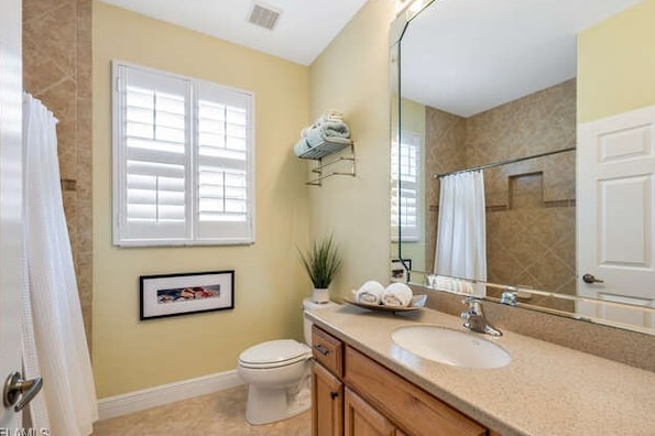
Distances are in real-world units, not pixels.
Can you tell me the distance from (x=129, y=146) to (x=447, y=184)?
2.07m

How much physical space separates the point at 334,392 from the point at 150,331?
155 cm

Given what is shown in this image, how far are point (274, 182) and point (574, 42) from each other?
2.08 meters

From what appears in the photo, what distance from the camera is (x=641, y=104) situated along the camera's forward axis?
86 centimetres

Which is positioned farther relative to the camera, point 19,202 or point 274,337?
point 274,337

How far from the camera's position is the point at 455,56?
4.68ft

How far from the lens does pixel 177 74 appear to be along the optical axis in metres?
2.21

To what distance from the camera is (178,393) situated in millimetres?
2191

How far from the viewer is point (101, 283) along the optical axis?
1988mm

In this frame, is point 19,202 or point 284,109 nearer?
point 19,202

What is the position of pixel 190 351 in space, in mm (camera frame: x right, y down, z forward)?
(-1021, 997, 2254)

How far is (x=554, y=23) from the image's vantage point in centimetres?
105

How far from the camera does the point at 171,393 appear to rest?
217 cm

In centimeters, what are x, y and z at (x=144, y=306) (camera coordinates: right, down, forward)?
(-128, 62, 210)

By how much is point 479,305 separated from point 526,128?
71 centimetres

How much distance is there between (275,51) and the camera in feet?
8.31

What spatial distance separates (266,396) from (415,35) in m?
2.34

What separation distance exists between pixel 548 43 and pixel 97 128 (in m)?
2.50

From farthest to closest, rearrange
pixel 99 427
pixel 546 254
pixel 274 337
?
pixel 274 337
pixel 99 427
pixel 546 254

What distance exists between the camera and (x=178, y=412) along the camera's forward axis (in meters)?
2.06

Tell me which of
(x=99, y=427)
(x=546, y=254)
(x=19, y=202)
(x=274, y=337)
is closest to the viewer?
(x=19, y=202)

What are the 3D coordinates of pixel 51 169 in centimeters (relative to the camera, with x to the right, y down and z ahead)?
(-149, -27, 160)

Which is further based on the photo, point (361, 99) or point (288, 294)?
point (288, 294)
